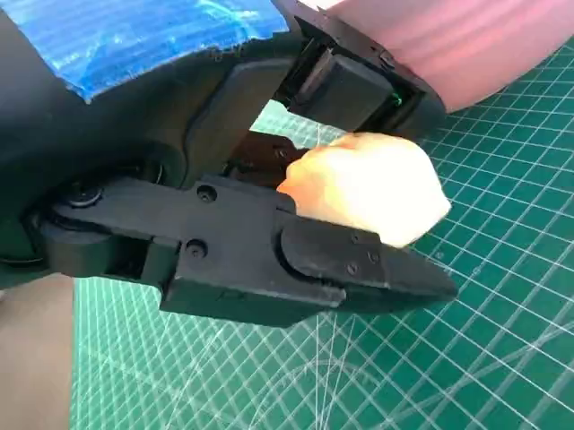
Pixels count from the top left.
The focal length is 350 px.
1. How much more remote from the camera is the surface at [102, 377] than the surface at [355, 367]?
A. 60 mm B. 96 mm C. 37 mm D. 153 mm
B
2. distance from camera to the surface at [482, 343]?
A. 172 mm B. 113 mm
B
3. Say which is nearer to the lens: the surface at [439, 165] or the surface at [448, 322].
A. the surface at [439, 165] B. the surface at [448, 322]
B
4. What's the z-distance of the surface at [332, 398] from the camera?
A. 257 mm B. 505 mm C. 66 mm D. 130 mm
D
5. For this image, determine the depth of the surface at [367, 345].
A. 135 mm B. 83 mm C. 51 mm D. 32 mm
A
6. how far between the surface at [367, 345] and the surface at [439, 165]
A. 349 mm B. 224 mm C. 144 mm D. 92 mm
D
